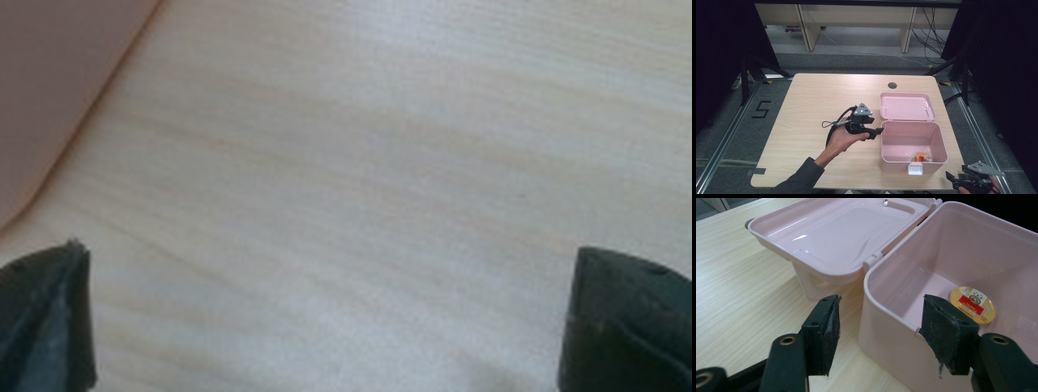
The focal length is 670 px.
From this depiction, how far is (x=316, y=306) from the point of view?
4.79 inches

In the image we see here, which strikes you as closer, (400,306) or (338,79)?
(400,306)

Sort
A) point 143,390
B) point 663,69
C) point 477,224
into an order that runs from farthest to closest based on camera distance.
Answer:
point 663,69
point 477,224
point 143,390

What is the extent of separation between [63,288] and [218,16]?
0.096 meters

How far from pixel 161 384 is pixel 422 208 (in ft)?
0.194

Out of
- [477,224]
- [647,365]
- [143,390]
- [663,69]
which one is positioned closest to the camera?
[647,365]

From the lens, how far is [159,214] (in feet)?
0.427

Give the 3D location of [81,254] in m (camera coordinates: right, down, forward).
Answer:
(-0.034, 0.008, 0.084)

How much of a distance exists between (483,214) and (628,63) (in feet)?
0.170

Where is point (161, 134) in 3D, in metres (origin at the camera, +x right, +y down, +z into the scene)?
(-0.039, -0.013, 0.140)

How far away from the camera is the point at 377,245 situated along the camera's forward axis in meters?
0.129

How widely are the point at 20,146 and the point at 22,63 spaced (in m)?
0.016

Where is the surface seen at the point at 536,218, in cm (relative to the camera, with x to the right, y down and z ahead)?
(3.6, 0.4, 13.4)

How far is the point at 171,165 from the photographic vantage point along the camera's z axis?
5.36 inches

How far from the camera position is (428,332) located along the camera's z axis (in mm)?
120

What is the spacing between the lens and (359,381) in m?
0.115

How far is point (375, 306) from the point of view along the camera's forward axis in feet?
0.401

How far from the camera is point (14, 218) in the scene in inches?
5.01

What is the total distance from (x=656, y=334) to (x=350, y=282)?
0.184 ft

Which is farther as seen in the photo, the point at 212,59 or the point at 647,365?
the point at 212,59

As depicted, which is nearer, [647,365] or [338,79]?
[647,365]

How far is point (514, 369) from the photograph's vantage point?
118mm

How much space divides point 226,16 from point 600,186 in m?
0.089
